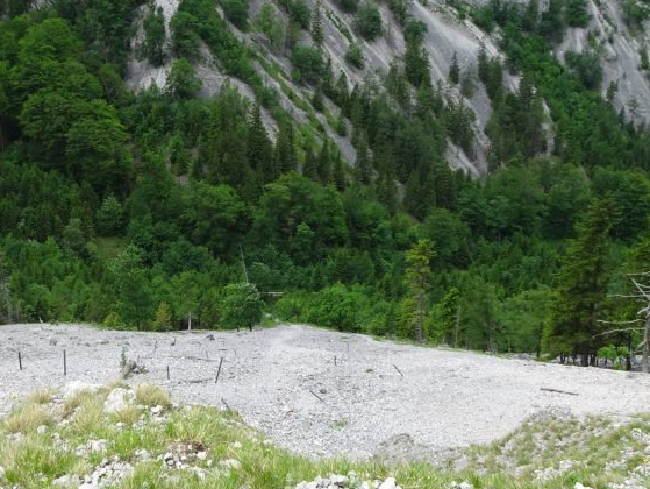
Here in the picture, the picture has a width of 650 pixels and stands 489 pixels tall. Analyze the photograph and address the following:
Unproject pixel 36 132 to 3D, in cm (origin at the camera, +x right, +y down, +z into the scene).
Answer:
(-2941, -1137, 5590)

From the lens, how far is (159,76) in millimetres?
72353

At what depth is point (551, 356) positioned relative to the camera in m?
46.1

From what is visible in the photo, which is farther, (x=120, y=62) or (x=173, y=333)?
(x=120, y=62)

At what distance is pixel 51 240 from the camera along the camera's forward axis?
44779 mm

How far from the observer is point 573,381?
86.7 ft

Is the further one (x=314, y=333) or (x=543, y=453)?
(x=314, y=333)

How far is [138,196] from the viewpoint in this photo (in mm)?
54066

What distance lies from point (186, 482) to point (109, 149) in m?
54.0

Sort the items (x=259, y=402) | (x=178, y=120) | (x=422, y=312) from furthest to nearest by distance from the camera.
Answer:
(x=178, y=120), (x=422, y=312), (x=259, y=402)

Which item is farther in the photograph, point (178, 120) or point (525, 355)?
point (178, 120)

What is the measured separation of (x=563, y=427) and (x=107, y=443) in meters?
12.7

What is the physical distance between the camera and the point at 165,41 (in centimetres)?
7369

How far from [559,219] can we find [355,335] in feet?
162

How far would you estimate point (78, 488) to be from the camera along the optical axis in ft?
26.9

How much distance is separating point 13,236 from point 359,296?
28.4m

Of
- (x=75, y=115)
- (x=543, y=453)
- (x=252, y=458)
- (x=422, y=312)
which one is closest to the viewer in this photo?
(x=252, y=458)

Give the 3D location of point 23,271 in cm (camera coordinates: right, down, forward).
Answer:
(-2097, 197, 3892)

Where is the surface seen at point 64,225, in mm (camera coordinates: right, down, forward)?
(-22325, -1586, 48058)

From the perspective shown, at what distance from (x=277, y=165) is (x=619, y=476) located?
5464 centimetres

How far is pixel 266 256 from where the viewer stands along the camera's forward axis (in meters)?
55.4

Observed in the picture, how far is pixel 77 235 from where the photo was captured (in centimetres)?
4633

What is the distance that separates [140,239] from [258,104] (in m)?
31.7
